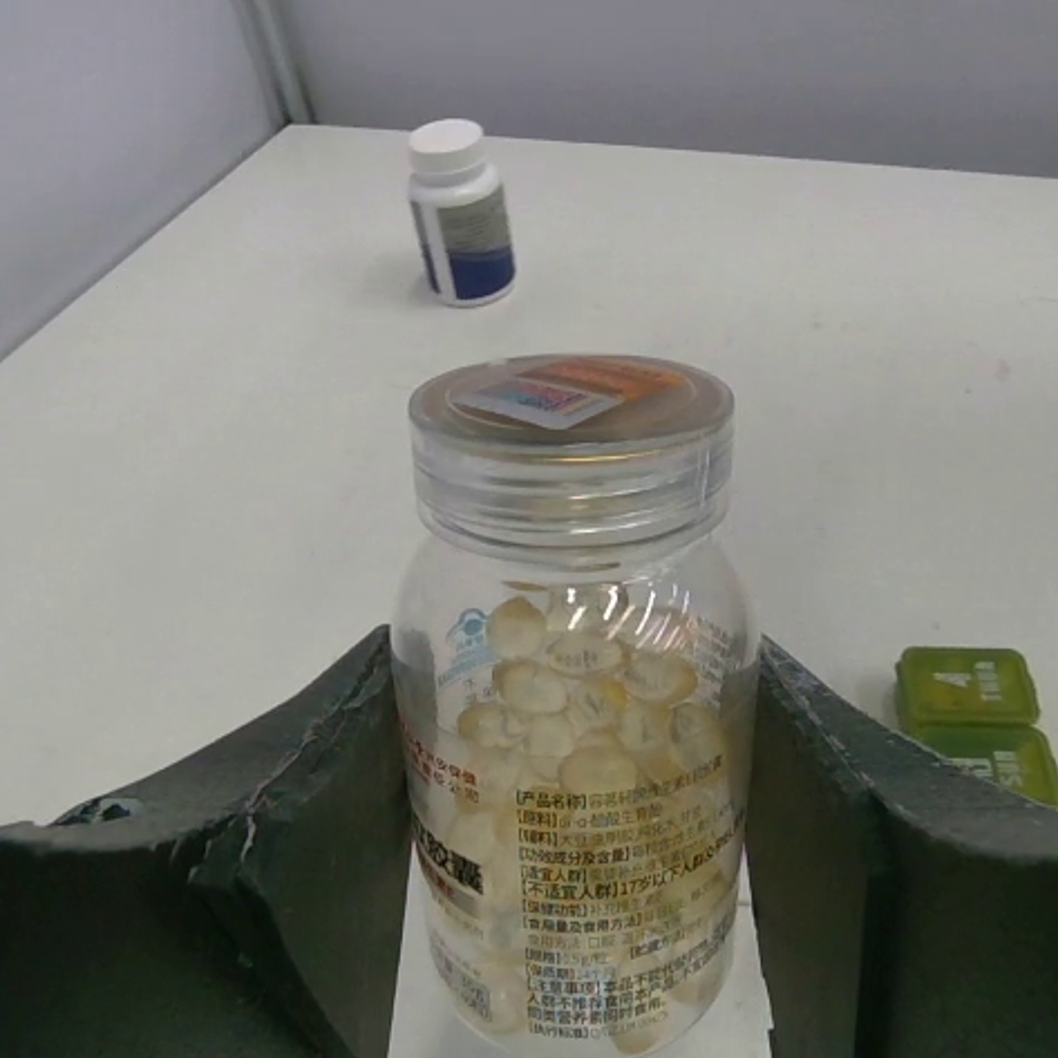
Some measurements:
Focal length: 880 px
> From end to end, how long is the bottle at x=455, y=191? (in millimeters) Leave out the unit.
93
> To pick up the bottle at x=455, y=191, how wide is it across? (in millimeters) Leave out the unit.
48
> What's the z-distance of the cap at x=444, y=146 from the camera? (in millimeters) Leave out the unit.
436
